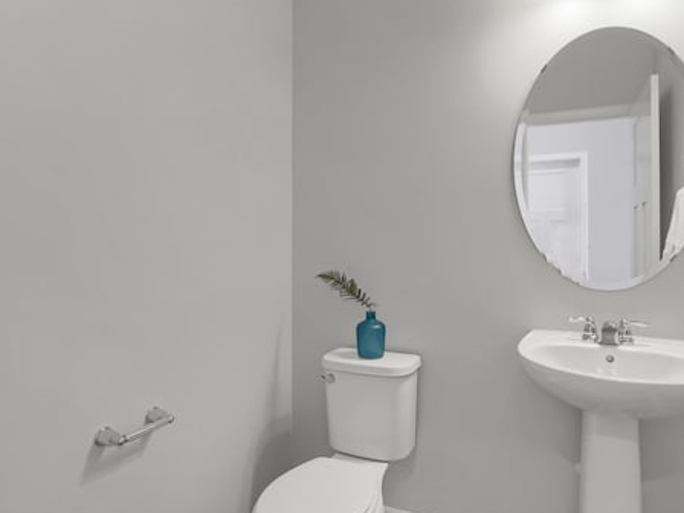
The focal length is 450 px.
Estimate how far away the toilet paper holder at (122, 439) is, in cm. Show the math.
Edges: (94, 445), (171, 413)
Physical size ≈ 22.8 cm
Size in the image = √((171 − 94)² + (445 − 413)²) = 83 px
Depth = focal length × physical size / size in the image = 450 × 22.8 / 83 = 123.6 cm
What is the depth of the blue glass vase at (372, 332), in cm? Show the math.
Edges: (371, 310), (369, 359)
Physical size ≈ 19.1 cm
Size in the image = √((371 − 369)² + (359 − 310)²) = 49 px
Depth = focal length × physical size / size in the image = 450 × 19.1 / 49 = 175.4 cm
